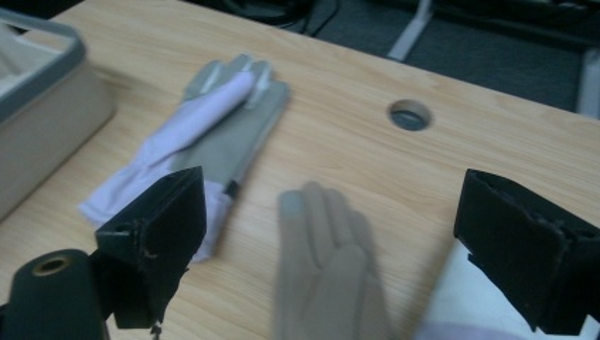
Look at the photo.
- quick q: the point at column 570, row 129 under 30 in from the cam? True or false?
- true
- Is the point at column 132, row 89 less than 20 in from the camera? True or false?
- true
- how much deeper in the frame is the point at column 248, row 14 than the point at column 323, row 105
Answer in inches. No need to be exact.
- approx. 44 in
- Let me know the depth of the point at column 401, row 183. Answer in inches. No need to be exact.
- approx. 12 in
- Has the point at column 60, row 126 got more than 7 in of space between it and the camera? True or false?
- true
